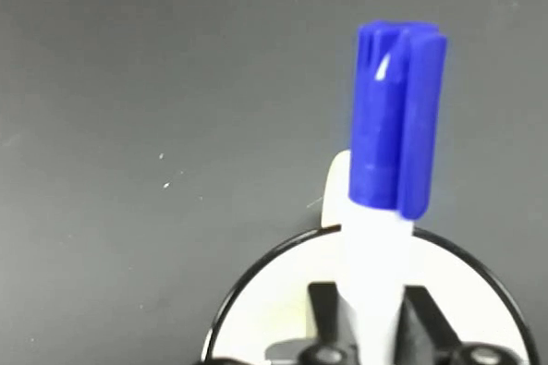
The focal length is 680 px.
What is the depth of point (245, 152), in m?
0.288
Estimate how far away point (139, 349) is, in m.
0.276
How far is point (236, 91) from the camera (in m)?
0.293
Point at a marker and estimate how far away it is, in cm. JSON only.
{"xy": [400, 47], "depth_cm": 13.3}
